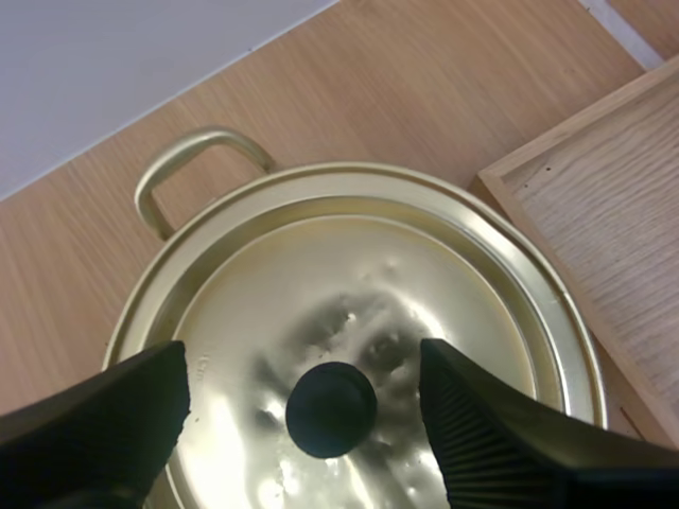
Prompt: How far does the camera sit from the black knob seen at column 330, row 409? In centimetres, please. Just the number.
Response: 12

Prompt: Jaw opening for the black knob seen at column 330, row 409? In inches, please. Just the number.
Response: 1

